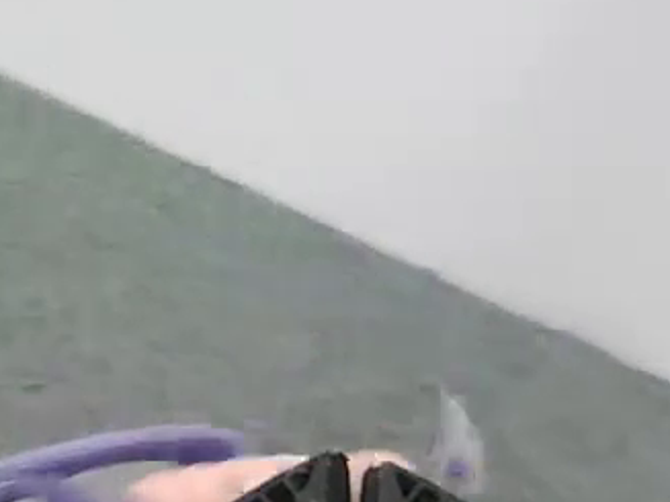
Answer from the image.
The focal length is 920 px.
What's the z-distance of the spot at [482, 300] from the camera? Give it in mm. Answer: Approximately 537mm.
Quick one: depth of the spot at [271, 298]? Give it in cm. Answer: Approximately 47.9cm.
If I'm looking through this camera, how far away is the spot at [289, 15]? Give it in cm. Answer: Approximately 49.6cm.
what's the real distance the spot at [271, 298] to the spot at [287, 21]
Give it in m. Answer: Approximately 0.146m.
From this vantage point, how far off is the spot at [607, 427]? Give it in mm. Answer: Approximately 482mm.
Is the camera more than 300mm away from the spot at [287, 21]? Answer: Yes.
